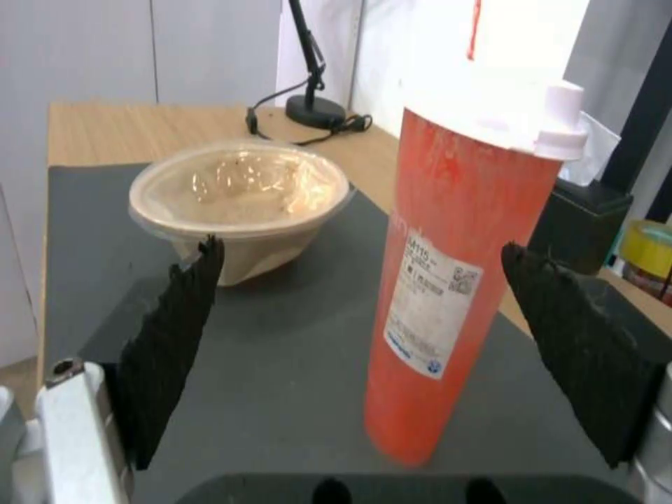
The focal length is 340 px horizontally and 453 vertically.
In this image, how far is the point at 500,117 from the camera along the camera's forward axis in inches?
5.35

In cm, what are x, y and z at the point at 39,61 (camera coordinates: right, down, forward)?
(-77.6, -37.5, 88.3)

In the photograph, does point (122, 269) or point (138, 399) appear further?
point (122, 269)

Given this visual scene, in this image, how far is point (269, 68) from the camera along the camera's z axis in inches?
48.32

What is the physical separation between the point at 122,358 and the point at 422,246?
5.17 inches

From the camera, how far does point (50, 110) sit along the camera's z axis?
1.886 feet

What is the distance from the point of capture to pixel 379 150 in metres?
0.737

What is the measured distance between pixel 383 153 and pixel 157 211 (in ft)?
1.743

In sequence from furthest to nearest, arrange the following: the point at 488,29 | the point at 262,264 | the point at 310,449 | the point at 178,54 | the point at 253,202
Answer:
the point at 178,54, the point at 488,29, the point at 253,202, the point at 262,264, the point at 310,449

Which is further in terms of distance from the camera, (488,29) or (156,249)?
(488,29)

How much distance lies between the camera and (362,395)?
0.288 m

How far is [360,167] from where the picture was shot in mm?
653

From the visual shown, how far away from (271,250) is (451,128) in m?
0.210

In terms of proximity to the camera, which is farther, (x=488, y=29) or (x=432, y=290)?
(x=488, y=29)

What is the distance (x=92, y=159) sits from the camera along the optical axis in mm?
493

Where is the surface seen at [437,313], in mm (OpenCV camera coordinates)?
(52, 24, 174)

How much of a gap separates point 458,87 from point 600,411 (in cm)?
10.2

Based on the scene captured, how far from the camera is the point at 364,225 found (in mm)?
490

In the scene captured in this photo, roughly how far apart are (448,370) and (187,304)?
0.481 ft

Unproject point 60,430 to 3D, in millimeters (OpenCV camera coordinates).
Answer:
(-50, 24, 61)

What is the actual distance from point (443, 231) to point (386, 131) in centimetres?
72.9

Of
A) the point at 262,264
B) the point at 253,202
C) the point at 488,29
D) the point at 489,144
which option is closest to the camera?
the point at 489,144

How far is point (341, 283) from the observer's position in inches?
15.34
